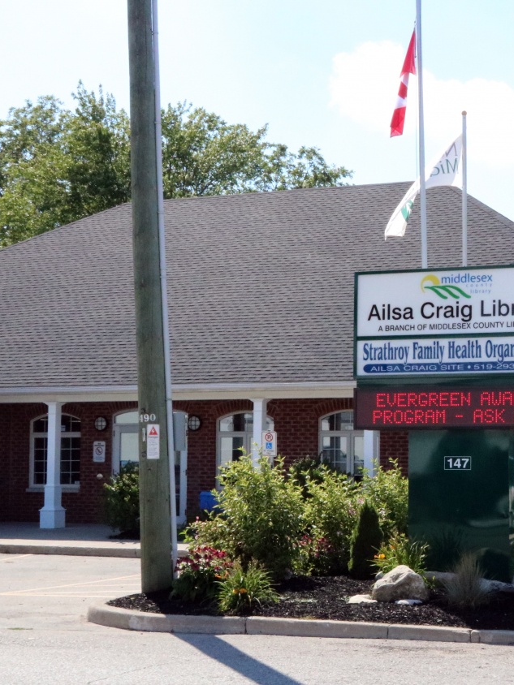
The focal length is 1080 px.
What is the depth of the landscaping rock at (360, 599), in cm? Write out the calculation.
Edge pixels: (347, 601), (376, 600)
Actual size ~ 32.0 cm
Apparent size = sqrt((376 - 347)**2 + (601 - 600)**2) = 29 px
Depth = focal length * actual size / apparent size = 1080 * 32.0 / 29 = 1191.7 cm
